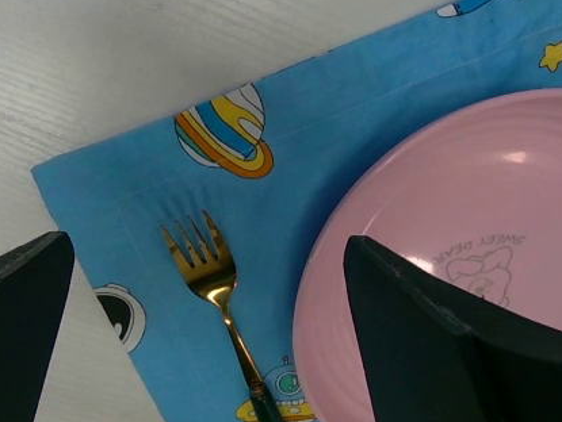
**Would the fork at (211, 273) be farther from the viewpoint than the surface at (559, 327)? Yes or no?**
no

